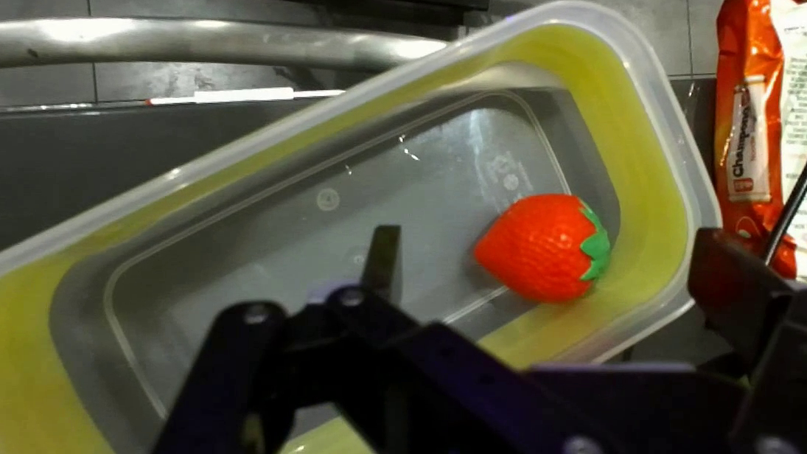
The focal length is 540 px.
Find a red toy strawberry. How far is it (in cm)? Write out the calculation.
Position in the image: (540, 248)
Endpoints: (512, 290), (586, 203)
Size in the image = sqrt((586 - 512)^2 + (290 - 203)^2) = 114 px
Real size ≈ 4.3 cm
Distance from the camera = focal length * real size / size in the image = 540 * 4.3 / 114 = 20.4 cm
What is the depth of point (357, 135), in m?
0.224
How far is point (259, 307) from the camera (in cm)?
10.8
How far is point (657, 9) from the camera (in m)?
1.120
